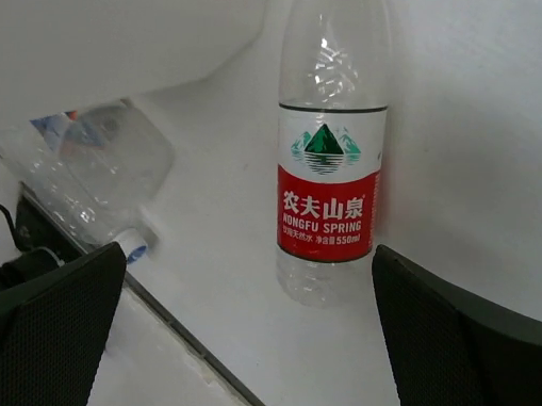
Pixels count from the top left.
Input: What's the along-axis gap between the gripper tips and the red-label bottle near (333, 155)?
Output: 8.4 centimetres
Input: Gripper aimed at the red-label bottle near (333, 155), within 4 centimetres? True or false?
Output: false
